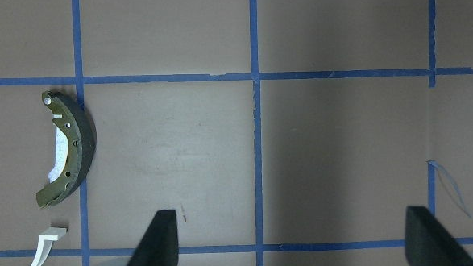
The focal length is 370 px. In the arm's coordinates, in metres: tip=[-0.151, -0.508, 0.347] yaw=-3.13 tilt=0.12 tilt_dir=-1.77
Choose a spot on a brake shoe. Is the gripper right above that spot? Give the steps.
Brake shoe: pixel (68, 149)
Where the gripper would land: (265, 126)
Offset right in the picture ≈ -0.264 m
Offset up in the picture ≈ -0.023 m
Picture right, in the arm's axes = (cos(yaw), sin(yaw)) = (cos(-3.13), sin(-3.13)) = (-1.000, -0.012)
Picture up, in the arm's axes = (-sin(yaw), cos(yaw)) = (0.012, -1.000)
Move = offset right × picture right + offset up × picture up = -0.264 × (-1.000, -0.012) + (-0.023) × (0.012, -1.000) = (0.264, 0.026) m
Target = tip + move = (-0.151, -0.508) + (0.264, 0.026) = (0.113, -0.482) m
Distance to move = √(0.264² + 0.026²) = 0.265 m
Lined up (within 0.02 m)? 0.265 ≥ 0.02, so no
